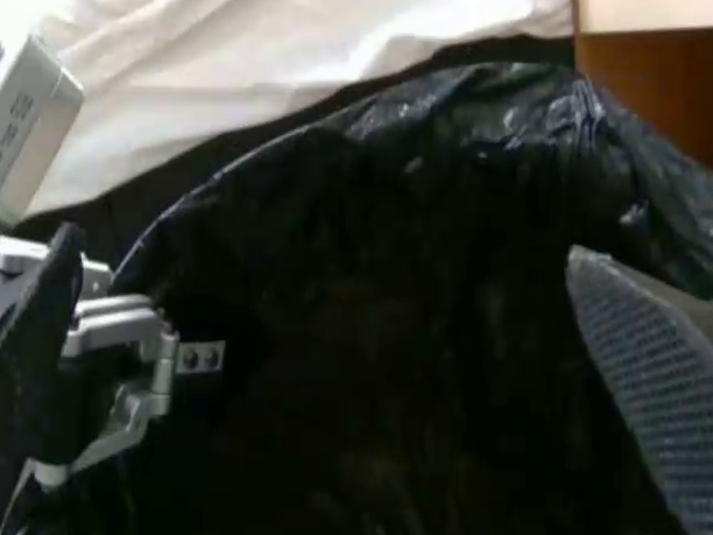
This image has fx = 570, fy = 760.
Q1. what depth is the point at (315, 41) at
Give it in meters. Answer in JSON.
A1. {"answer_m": 0.642}

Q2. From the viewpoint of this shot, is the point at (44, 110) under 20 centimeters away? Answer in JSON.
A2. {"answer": true}

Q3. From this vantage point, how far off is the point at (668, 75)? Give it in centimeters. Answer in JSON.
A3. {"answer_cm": 90.8}

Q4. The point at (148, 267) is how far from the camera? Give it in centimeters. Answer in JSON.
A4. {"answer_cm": 19.1}

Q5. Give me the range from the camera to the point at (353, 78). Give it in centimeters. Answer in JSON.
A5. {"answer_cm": 66.7}

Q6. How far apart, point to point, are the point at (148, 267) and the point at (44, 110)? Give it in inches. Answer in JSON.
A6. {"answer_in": 2.2}

